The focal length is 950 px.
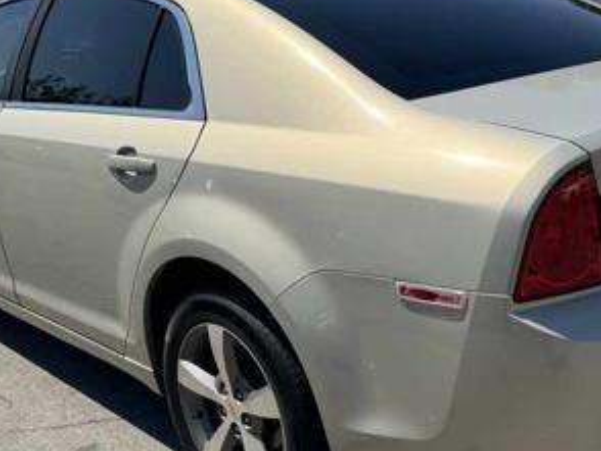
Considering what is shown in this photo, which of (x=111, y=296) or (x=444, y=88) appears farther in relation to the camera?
(x=111, y=296)

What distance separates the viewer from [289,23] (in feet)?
8.93

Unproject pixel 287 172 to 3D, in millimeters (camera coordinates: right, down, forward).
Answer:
(-32, -136, 2456)

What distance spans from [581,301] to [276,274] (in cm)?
78

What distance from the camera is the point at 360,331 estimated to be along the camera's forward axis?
89.1 inches

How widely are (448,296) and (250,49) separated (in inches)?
40.7

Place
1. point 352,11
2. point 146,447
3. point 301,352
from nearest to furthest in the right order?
point 301,352 < point 352,11 < point 146,447

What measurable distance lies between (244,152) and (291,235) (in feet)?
1.06

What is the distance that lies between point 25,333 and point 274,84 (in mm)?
2597

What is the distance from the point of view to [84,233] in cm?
324

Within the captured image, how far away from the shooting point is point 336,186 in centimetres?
232

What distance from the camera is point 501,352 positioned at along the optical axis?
203cm

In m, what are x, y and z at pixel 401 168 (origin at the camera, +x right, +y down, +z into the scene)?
(0.24, -0.13, 2.21)

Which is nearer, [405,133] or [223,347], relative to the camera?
[405,133]

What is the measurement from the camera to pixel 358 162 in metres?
2.31

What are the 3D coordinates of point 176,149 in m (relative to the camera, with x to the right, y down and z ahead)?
(-0.36, -0.22, 2.83)

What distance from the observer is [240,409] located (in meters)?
2.79

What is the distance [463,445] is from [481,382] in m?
0.19

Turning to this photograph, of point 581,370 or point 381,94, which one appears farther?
point 381,94

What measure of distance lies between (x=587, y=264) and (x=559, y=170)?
23cm

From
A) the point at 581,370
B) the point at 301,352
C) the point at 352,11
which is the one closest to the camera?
the point at 581,370

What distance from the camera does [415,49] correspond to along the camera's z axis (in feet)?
8.91

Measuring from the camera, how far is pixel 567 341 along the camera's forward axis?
1993 mm
